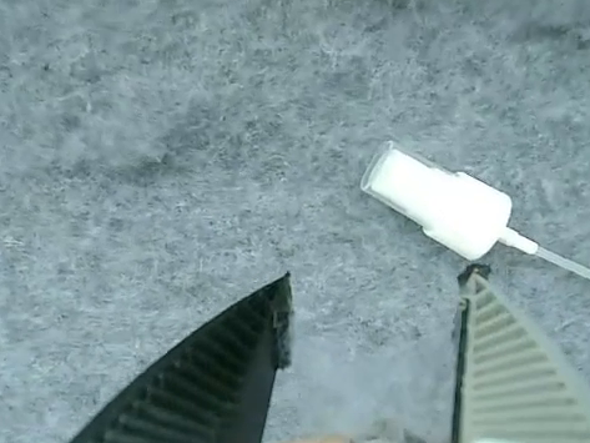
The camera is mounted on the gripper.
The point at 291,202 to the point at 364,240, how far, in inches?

1

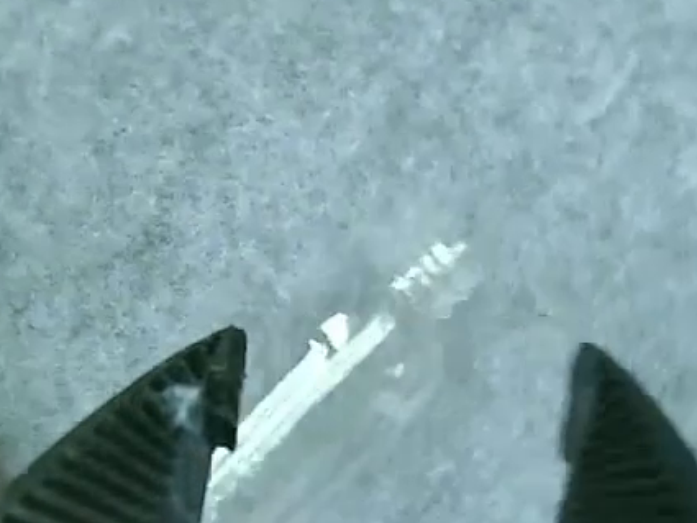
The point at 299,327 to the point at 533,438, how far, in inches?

3

